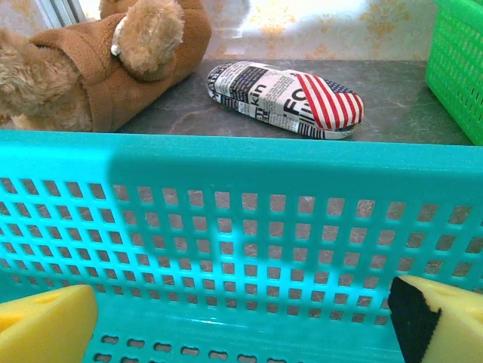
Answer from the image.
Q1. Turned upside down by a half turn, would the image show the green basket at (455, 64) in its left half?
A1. yes

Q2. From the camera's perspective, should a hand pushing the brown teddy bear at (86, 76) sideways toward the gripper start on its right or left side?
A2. left

